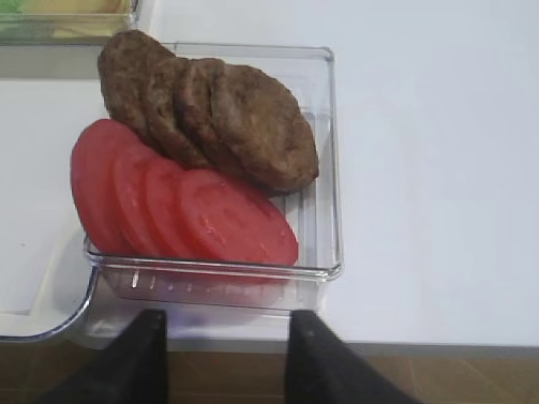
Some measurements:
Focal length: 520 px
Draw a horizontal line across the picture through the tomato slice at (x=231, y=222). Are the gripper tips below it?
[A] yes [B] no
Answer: [A]
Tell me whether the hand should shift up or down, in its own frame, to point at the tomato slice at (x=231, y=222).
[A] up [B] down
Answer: [B]
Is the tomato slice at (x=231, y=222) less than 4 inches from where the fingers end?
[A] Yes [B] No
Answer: [B]
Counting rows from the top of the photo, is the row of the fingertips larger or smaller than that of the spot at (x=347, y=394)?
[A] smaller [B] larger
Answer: [A]
